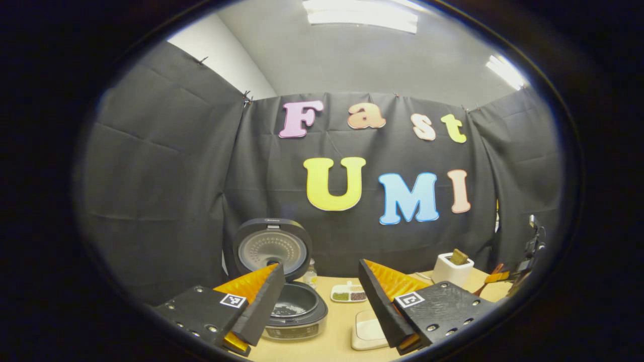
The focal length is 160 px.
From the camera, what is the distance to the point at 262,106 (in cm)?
115.7

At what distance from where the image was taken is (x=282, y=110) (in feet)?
3.646

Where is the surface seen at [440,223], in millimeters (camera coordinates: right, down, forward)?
(707, 280, 742)

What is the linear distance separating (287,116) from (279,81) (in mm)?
2379

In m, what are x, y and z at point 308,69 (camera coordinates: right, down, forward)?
(-0.249, -2.299, 2.193)

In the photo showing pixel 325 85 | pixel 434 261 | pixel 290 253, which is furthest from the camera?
pixel 325 85

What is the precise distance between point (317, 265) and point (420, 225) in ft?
2.136

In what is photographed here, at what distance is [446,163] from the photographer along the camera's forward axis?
32.44 inches

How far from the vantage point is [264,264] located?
1.492 ft

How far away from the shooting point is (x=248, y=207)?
923 mm

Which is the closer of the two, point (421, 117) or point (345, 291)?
point (345, 291)

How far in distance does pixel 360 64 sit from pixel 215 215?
2963 mm

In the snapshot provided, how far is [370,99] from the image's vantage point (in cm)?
104.9

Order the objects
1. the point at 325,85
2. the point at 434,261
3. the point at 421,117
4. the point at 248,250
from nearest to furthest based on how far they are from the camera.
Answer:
1. the point at 248,250
2. the point at 434,261
3. the point at 421,117
4. the point at 325,85

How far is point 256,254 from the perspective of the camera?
1.453 ft

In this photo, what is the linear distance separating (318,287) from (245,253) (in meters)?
0.435

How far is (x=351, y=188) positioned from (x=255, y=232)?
1.929 ft

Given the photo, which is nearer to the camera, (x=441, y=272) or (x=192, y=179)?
(x=441, y=272)

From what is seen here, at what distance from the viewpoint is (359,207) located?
0.856 m

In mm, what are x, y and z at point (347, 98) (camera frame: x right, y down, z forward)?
(199, -737, 1074)

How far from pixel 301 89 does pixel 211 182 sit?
2.917 metres

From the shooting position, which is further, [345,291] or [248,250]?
[345,291]

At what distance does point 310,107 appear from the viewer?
1084 mm
